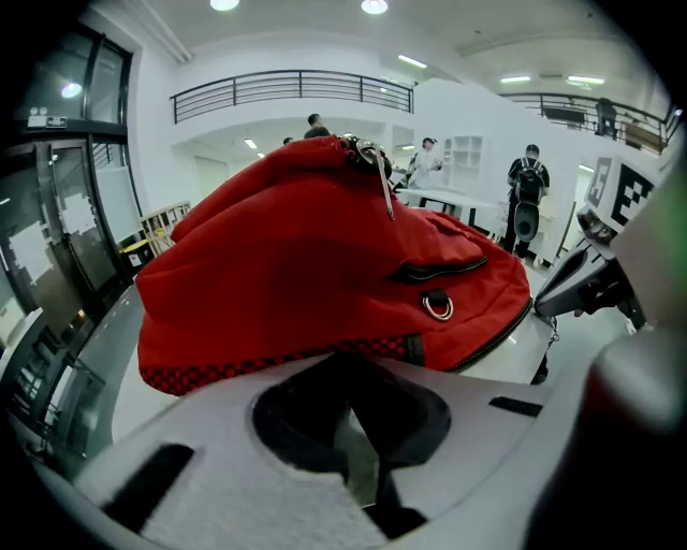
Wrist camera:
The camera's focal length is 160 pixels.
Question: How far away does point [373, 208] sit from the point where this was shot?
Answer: 7.3 centimeters

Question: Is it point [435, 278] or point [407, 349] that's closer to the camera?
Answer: point [407, 349]

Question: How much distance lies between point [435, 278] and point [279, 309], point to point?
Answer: 13.2 centimeters

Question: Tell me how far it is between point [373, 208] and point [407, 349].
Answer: 8.5 centimeters

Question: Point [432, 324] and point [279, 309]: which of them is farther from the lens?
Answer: point [432, 324]

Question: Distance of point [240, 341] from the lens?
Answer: 6.6 centimeters

